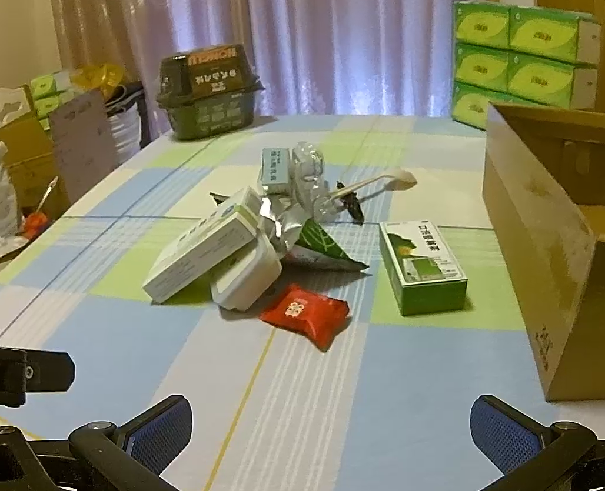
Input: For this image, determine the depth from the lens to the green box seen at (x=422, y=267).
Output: 36cm or so.
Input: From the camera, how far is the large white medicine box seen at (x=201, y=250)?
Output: 37cm, roughly.
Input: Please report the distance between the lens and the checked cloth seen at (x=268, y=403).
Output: That's 29cm.
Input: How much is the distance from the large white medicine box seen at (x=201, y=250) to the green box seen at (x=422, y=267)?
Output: Best guess: 19cm.
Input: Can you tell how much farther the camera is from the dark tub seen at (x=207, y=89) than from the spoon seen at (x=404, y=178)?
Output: Something like 21cm.
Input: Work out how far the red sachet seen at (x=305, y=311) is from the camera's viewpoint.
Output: Somewhere near 35cm.
